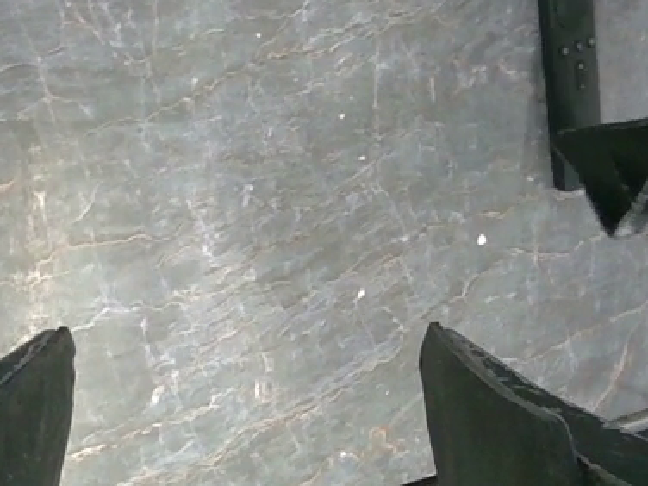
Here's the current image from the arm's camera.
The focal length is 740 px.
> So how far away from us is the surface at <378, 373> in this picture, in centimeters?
~42.9 centimeters
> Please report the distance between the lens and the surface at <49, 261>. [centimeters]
~29.7 centimeters
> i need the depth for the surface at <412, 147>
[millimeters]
~415 millimeters
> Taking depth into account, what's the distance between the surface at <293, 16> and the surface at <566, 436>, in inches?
~11.5 inches
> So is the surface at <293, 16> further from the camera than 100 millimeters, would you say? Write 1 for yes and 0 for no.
1
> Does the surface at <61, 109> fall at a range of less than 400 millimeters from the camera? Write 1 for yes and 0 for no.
1
